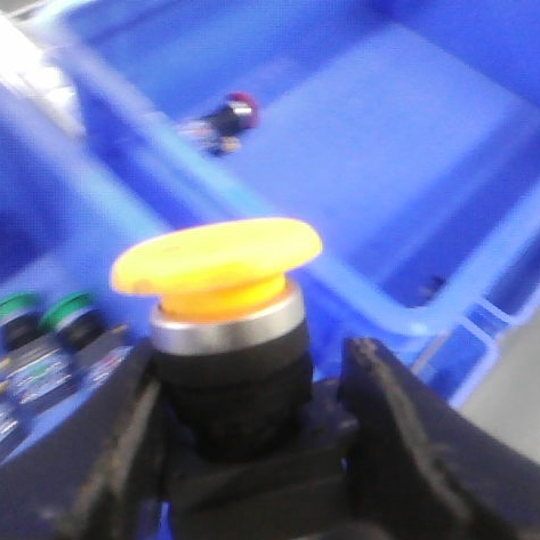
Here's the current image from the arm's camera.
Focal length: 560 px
(1) Determine the length of the yellow button.
Solution: That's around 1.3in.
(2) The blue crate located at (x=433, y=130) or the yellow button, farther from camera?
Solution: The blue crate is further.
